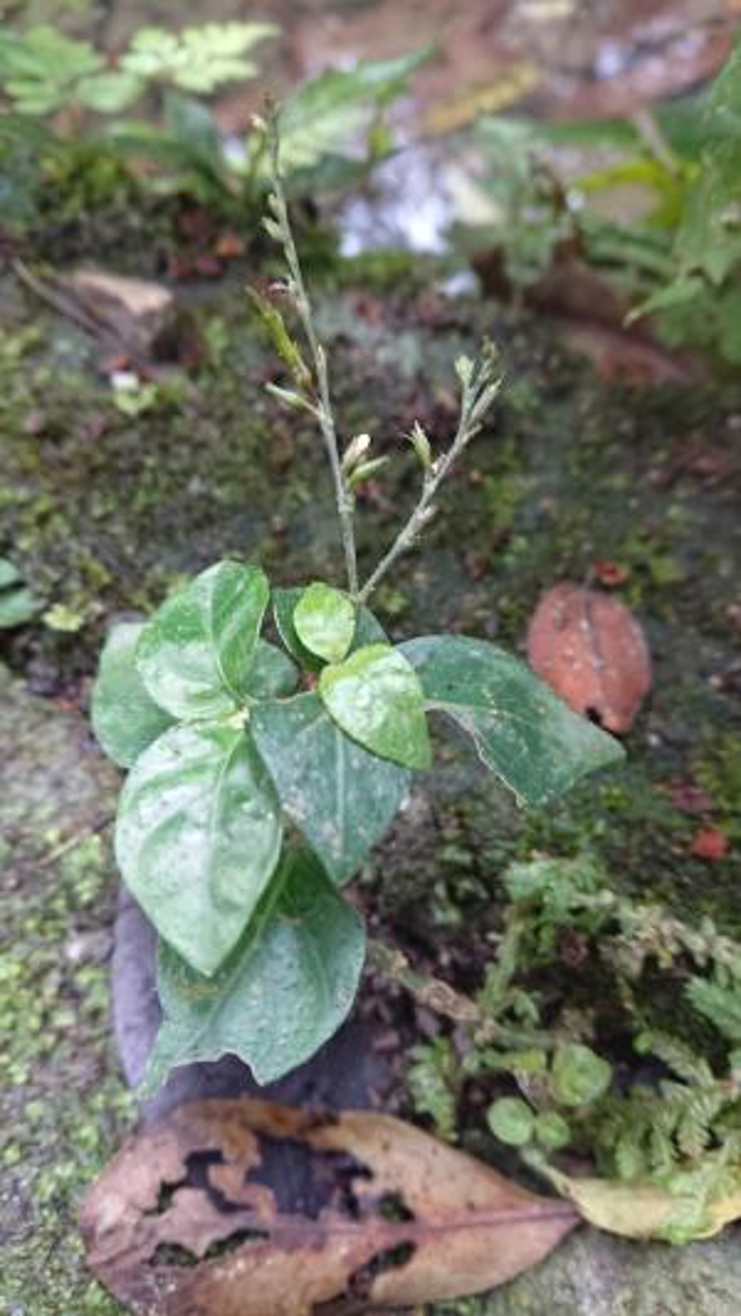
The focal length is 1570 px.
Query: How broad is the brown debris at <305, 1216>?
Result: 4.1 centimetres
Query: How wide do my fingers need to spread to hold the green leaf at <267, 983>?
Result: 3.4 centimetres
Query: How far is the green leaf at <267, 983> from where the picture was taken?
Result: 29.6 centimetres
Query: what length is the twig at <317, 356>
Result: 8.9 centimetres
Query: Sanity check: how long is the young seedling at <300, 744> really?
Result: 17.5 centimetres
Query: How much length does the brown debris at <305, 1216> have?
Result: 10.0 centimetres
